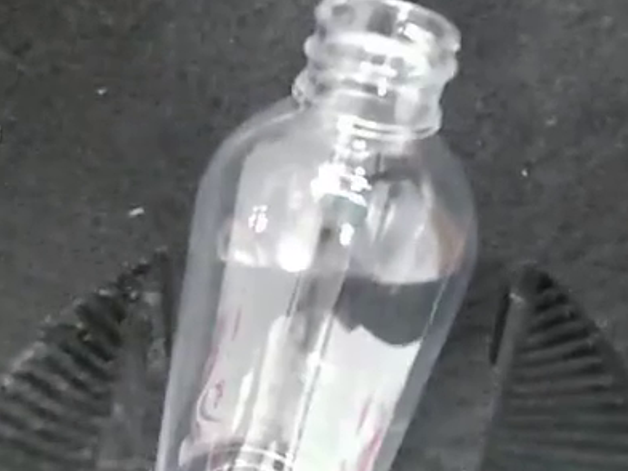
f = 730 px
<question>The point at [194, 60] — depth?
Options: 11.5 cm | 22.2 cm</question>
<answer>11.5 cm</answer>
<question>Distance of the point at [84, 372] from camera < 14 cm?
Options: Yes | No</question>
<answer>Yes</answer>
<question>I want to know how far the point at [117, 305] is from the point at [194, 60].
Options: 8.3 cm | 4.1 cm</question>
<answer>4.1 cm</answer>
